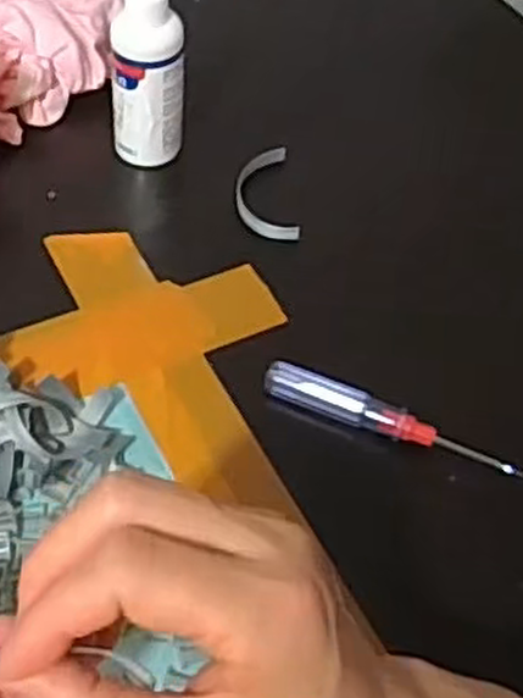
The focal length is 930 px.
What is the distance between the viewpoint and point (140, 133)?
51.4 centimetres

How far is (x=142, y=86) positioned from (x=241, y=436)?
19.5cm

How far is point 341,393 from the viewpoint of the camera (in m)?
0.44

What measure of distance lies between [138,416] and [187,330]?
2.14 inches

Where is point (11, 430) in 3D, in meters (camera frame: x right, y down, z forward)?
(-0.107, 0.033, 0.409)

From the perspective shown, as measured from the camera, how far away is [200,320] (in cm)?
47.3

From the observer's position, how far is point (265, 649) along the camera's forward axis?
0.812ft

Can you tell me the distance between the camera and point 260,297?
48.5 cm

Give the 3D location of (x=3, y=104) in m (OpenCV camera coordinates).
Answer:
(-0.153, -0.144, 0.532)

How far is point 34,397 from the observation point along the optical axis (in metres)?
0.42

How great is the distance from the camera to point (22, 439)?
16.12 inches

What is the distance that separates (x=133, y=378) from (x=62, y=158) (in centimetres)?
17.7

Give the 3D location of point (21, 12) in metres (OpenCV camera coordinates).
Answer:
(-0.141, -0.196, 0.519)

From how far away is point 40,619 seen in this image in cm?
25.1

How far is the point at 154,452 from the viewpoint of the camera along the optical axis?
1.401ft

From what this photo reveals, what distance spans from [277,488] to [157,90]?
21.8 cm

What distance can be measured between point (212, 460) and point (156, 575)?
0.18 m
